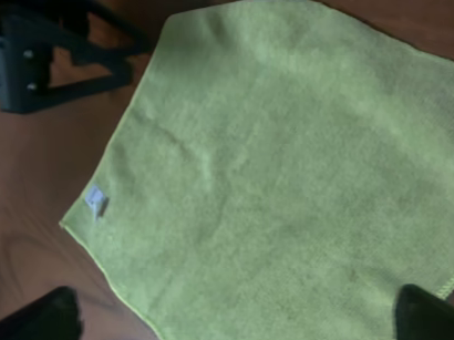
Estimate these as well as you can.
Which direction of camera yaw, right or left, would bring the lime-green cloth seen at (328, 163) closer to the middle of the image? Right
Would telling the robot to swing its gripper leftward in the camera frame send it away from it or toward it, with respect to the small white tag seen at (96, 201)? Toward it
